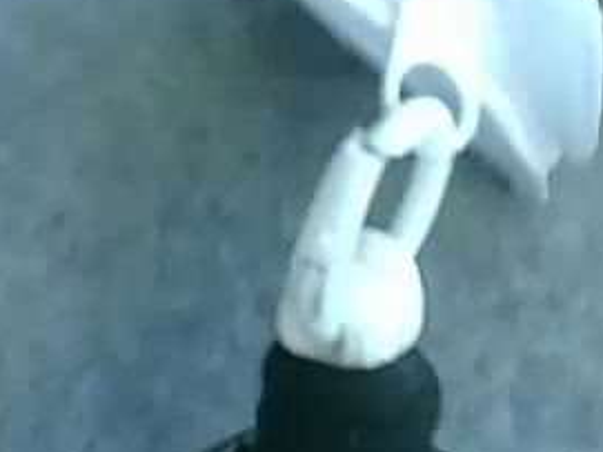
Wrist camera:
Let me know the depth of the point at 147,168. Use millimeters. 257 mm.
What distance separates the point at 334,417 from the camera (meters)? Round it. 0.10 m.
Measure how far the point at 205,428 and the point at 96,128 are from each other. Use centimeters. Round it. 9 cm.
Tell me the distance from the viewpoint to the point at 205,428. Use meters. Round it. 0.22 m.
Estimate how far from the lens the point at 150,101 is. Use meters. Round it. 0.27 m.
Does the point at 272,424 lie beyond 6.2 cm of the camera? Yes.
